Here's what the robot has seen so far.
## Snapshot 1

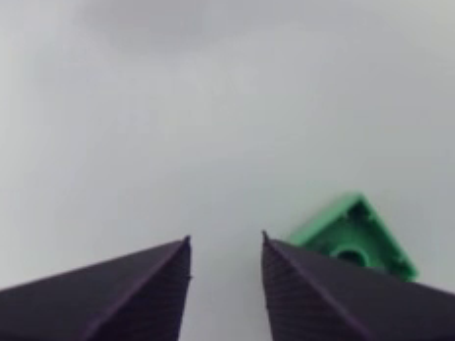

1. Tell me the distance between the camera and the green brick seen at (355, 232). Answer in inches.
5.6 inches
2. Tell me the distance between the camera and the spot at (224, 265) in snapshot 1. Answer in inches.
5.7 inches
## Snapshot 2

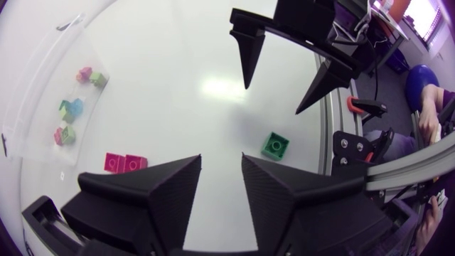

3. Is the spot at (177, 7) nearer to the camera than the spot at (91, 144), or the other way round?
the spot at (91, 144)
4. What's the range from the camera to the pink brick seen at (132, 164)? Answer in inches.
8.5 inches
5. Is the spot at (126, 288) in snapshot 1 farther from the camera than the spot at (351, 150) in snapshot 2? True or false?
false
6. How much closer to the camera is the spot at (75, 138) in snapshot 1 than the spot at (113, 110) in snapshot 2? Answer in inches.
5.0 inches
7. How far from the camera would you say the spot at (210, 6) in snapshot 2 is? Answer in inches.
16.0 inches
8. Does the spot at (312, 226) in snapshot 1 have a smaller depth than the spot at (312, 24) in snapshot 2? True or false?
false
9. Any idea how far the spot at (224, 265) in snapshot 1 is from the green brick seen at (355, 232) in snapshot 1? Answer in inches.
1.7 inches
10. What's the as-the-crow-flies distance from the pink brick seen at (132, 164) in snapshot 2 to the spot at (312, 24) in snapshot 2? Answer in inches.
11.0 inches
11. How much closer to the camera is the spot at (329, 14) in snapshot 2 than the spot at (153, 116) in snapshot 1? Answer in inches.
2.8 inches
